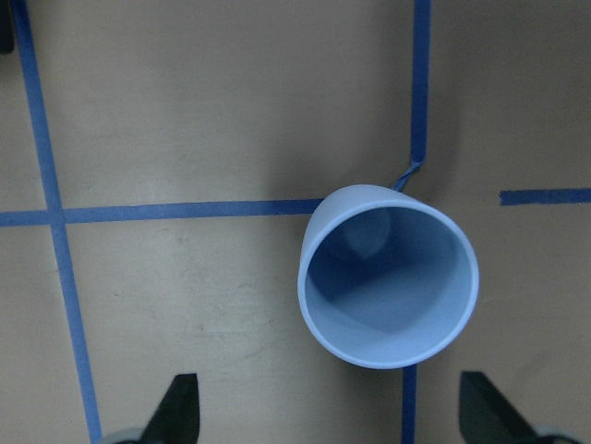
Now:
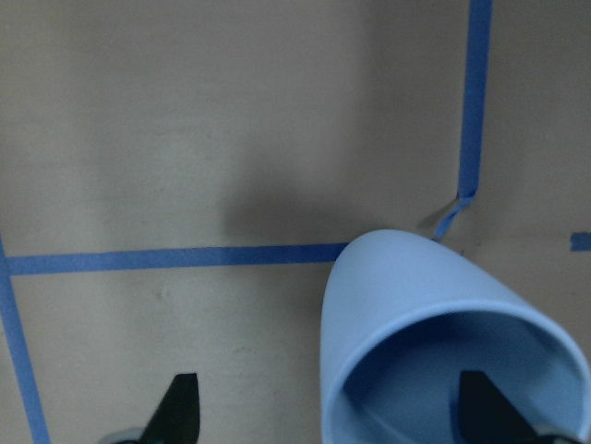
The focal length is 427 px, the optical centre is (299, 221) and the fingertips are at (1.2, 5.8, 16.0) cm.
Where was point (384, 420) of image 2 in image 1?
[349, 313]
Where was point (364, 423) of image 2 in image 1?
[335, 311]
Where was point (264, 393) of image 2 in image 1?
[262, 322]
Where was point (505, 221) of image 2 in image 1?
[447, 182]
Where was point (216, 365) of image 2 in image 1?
[224, 298]
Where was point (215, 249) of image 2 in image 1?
[225, 203]
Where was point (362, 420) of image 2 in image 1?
[334, 309]
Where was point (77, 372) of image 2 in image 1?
[113, 303]
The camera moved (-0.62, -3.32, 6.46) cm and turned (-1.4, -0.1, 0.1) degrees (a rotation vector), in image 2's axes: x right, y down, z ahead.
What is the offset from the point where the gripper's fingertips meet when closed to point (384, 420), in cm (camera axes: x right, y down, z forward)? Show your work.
Match in image 1: (349, 313)
Lens distortion: small
With the camera's turn undone = (349, 313) rotated by (1.4, 0.1, -0.1) degrees = (350, 302)
Shift in y = 302 - 420 = -118 px
Pixels from centre = 302 - 221 = 81 px
Depth = (focal length × move down - pixels from centre × move ahead) / shift = (427 × (-3.32) - 81 × 6.46) / (-118) = (-1417.64 - 523.26) / (-118) = -1940.9 / (-118) = 16.4 cm
Right of the camera = (x - centre x) × depth / focal length = (384 - 299) × 16.4 / 427 = 3.3 cm
Down from the camera = (y - centre y) × depth / focal length = (420 - 221) × 16.4 / 427 = 7.6 cm
Offset = (right, down, depth) - fingertips = (3.3, 7.6, 16.4) - (1.2, 5.8, 16.0) = (2.1, 1.8, 0.4) cm
Between the fingers? no
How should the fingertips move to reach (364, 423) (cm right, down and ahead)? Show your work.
Match in image 1: (335, 311)
Lens distortion: small
With the camera's turn undone = (335, 311) rotated by (1.4, 0.1, -0.1) degrees = (336, 300)
Shift in y = 300 - 423 = -123 px
Pixels from centre = 300 - 221 = 79 px
Depth = (focal length × move down - pixels from centre × move ahead) / shift = (427 × (-3.32) - 79 × 6.46) / (-123) = (-1417.64 - 510.34) / (-123) = -1927.98 / (-123) = 15.7 cm
Right of the camera = (x - centre x) × depth / focal length = (364 - 299) × 15.7 / 427 = 2.4 cm
Down from the camera = (y - centre y) × depth / focal length = (423 - 221) × 15.7 / 427 = 7.4 cm
Offset = (right, down, depth) - fingertips = (2.4, 7.4, 15.7) - (1.2, 5.8, 16.0) = (1.2, 1.6, -0.3) cm
Between the fingers? maybe
